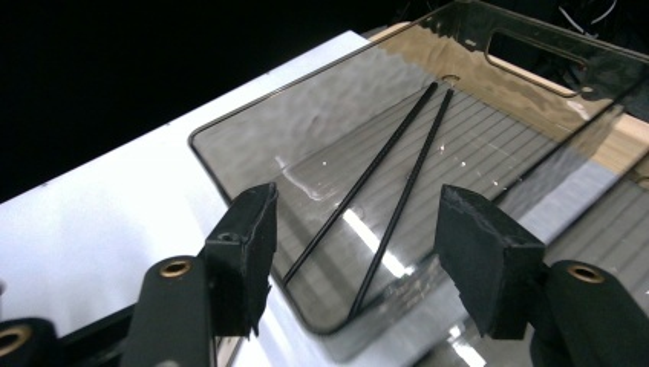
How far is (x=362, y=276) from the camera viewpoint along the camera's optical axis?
221 mm

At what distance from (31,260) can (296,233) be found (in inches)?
8.62

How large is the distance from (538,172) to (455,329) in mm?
100

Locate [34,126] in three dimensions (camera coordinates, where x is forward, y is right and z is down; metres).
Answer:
(0.341, -0.300, -0.059)

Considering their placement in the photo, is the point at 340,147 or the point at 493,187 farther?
the point at 340,147

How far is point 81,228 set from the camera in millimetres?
281

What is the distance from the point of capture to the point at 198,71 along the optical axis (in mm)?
401

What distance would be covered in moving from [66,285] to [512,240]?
302 mm

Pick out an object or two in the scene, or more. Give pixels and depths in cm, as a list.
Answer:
- chopsticks [409,184]: 25.8 cm

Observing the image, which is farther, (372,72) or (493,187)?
(372,72)

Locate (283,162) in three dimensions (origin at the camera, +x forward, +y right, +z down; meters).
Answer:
(0.281, -0.034, -0.017)

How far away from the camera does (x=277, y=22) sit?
44.0 centimetres

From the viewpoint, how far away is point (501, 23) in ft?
0.881

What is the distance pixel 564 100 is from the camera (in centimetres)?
26.2

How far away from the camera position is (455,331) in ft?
0.631

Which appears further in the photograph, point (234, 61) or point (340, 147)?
point (234, 61)

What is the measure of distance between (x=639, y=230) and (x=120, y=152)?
1.420 feet

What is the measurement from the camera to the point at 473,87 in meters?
0.320
